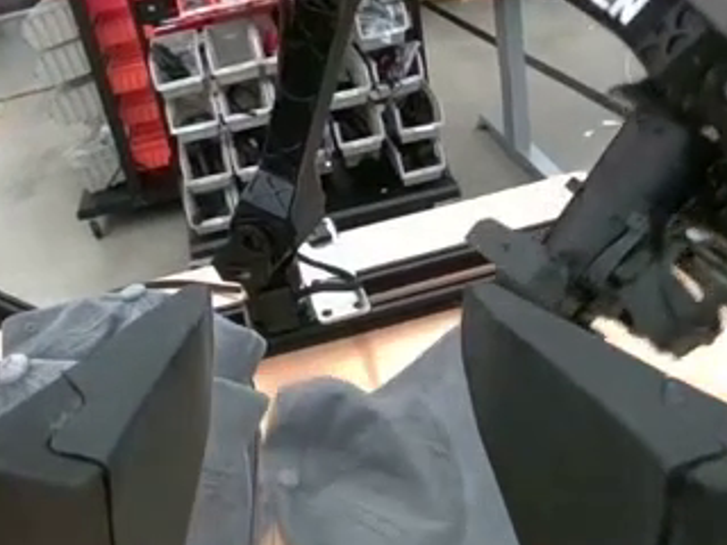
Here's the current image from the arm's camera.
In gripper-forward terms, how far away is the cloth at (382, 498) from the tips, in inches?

10.7 in

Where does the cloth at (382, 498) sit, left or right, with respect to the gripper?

right

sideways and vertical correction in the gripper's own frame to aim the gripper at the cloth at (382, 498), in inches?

2.6 in right, 11.5 in down

